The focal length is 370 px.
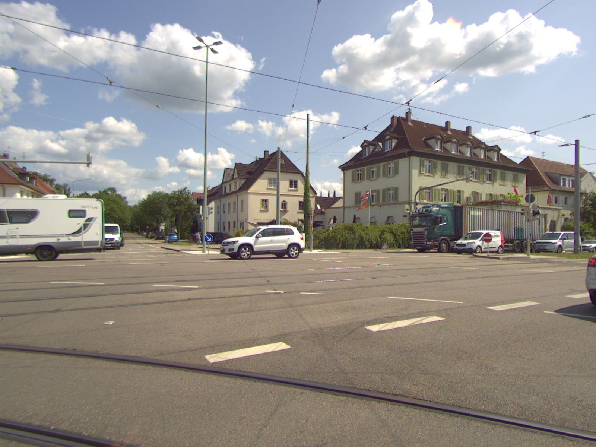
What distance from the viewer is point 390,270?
41.0 ft

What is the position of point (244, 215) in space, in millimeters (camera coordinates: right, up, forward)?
(-7476, 1133, 51739)

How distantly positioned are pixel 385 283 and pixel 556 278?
218 inches

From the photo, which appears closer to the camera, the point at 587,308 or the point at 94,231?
the point at 587,308

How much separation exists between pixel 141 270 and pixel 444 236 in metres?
23.4

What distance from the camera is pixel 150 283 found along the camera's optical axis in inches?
355

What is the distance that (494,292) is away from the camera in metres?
7.99

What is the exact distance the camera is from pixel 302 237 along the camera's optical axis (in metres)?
19.1

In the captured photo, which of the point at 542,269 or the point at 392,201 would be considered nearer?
the point at 542,269

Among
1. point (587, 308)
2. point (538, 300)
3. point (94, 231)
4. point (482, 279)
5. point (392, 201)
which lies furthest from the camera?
point (392, 201)

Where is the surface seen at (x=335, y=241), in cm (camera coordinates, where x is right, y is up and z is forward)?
(333, -158, 3272)

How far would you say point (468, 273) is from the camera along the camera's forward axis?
11880mm

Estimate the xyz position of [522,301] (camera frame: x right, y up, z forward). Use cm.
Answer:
(439, -145, 709)

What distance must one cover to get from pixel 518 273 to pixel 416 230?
17.3 metres

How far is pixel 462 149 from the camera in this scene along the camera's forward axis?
4649cm

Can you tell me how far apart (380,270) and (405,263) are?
3340 mm

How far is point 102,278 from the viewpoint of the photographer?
9863 millimetres

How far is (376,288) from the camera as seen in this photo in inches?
335

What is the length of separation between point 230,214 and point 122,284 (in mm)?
50171

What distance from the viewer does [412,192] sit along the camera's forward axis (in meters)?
40.8

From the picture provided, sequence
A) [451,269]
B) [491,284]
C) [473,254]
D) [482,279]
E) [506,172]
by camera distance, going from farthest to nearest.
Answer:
[506,172] → [473,254] → [451,269] → [482,279] → [491,284]

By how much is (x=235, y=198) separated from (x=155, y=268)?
4418 centimetres

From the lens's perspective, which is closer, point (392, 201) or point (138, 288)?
point (138, 288)
